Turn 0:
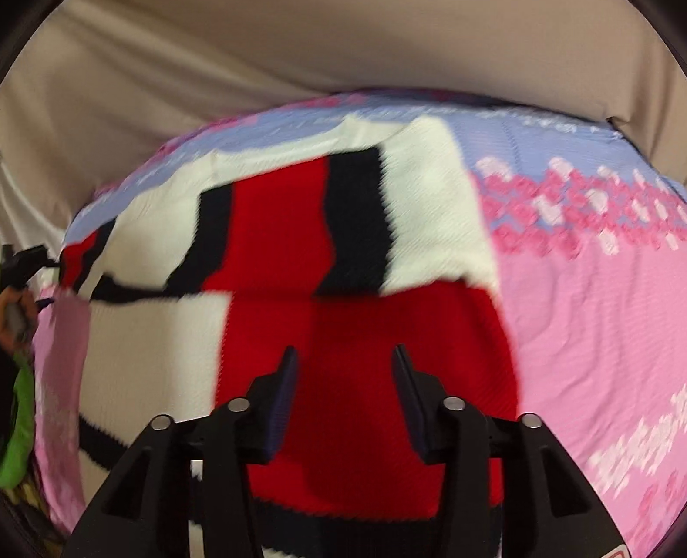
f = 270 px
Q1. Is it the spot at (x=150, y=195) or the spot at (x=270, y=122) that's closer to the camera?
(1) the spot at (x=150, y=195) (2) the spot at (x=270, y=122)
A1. 1

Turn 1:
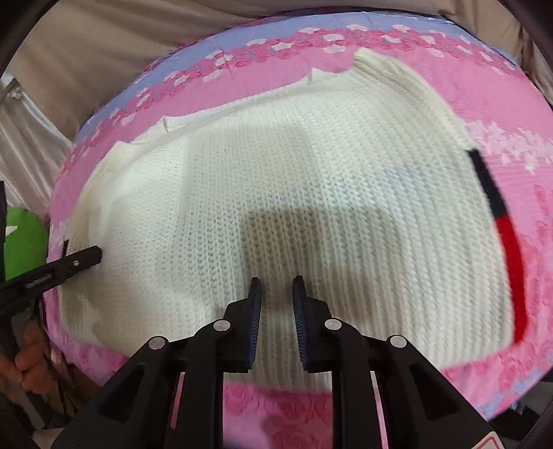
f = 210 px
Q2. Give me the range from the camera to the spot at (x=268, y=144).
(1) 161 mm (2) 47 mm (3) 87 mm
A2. 1

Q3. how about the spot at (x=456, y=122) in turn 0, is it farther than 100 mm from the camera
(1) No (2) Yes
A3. 2

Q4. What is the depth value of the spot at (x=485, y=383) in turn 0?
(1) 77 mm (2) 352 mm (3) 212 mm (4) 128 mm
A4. 4

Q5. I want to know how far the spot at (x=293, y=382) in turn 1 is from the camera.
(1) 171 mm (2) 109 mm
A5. 2

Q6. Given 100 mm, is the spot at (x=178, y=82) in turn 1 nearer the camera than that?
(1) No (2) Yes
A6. 1

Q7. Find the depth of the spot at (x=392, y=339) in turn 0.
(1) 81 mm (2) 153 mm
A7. 2

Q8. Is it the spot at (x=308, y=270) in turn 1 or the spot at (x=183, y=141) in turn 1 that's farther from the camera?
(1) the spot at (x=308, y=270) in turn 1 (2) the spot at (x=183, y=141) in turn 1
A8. 2

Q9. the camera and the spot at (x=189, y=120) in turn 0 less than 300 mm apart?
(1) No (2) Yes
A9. 1

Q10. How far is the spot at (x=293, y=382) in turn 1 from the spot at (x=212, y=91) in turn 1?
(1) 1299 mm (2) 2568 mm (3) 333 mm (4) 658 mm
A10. 3

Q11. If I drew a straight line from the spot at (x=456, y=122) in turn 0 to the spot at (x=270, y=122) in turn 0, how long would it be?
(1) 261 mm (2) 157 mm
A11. 1

